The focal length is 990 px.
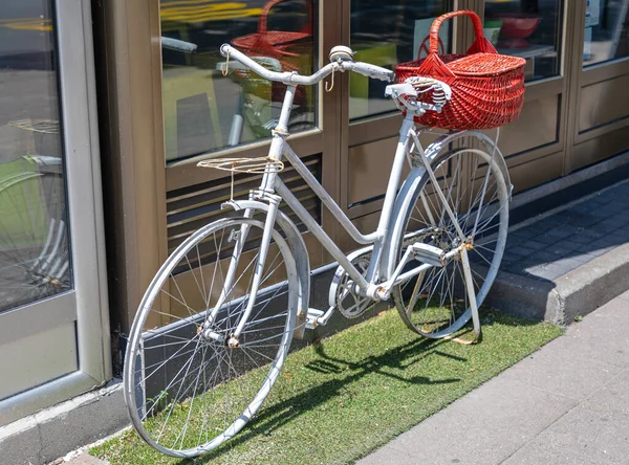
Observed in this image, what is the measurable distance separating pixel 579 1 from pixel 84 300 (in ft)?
14.7

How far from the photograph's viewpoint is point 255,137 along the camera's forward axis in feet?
15.1

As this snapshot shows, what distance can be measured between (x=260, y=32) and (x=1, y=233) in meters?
1.56

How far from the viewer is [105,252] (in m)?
3.98

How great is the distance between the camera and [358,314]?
14.8 feet

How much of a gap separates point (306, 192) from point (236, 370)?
3.10ft

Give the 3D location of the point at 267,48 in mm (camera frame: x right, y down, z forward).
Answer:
(-218, -859, 4598)

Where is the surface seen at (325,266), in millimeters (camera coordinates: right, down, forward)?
(56, 173, 5004)

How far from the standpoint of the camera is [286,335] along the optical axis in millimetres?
4199

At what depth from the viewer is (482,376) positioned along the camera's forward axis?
468 centimetres

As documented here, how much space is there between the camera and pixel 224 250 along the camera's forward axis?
174 inches

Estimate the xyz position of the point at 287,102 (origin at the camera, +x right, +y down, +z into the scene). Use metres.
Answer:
(-0.10, -0.51, 3.82)

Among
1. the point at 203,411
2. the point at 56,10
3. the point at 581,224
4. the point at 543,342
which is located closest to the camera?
the point at 56,10

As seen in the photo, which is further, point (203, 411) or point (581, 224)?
point (581, 224)

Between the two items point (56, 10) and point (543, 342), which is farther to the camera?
point (543, 342)

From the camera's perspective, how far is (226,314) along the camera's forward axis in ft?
14.2

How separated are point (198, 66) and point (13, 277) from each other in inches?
47.2

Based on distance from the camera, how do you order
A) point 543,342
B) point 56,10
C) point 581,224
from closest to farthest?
point 56,10 → point 543,342 → point 581,224

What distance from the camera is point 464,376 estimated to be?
469cm

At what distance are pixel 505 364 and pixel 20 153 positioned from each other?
2.51 metres

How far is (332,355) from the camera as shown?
191 inches

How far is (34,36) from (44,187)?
0.58 m
